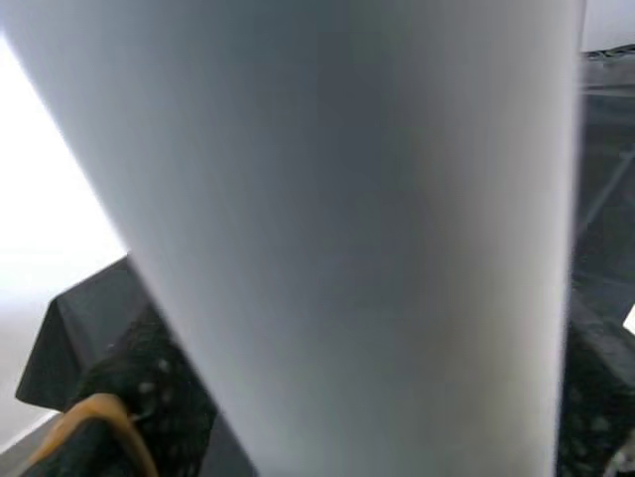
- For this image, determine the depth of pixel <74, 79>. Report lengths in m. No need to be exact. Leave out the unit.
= 0.04
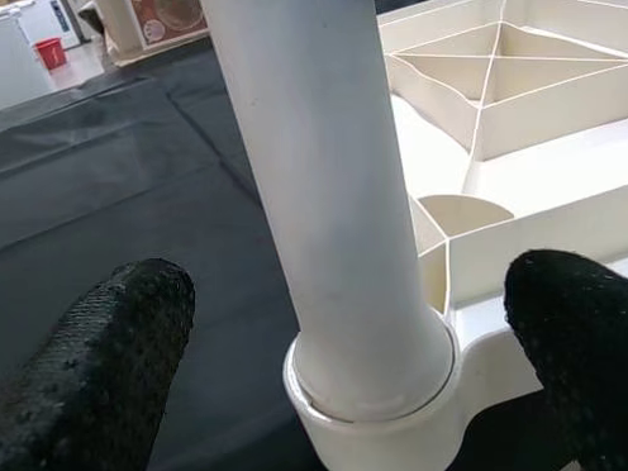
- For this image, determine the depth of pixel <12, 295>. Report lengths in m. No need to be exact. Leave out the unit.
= 0.33
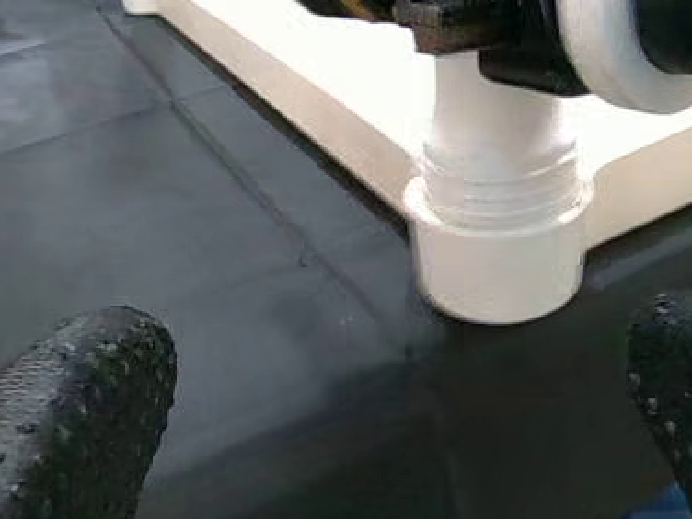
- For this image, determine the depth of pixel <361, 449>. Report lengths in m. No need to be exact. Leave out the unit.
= 0.20
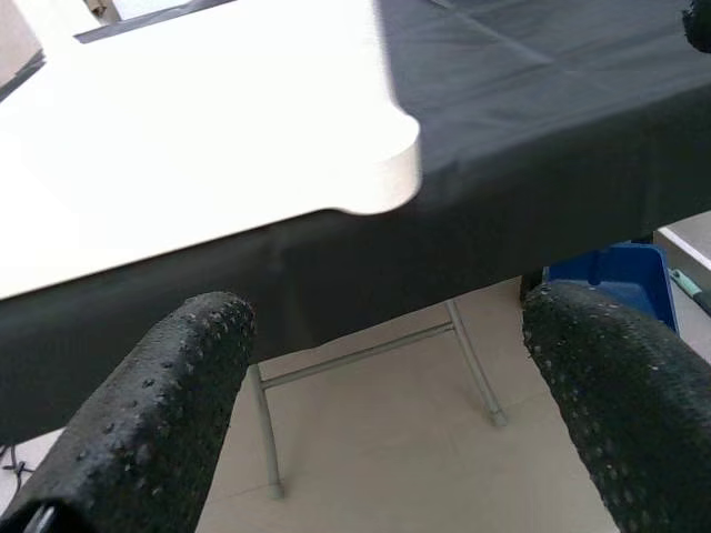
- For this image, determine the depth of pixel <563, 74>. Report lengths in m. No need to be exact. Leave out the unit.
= 0.33
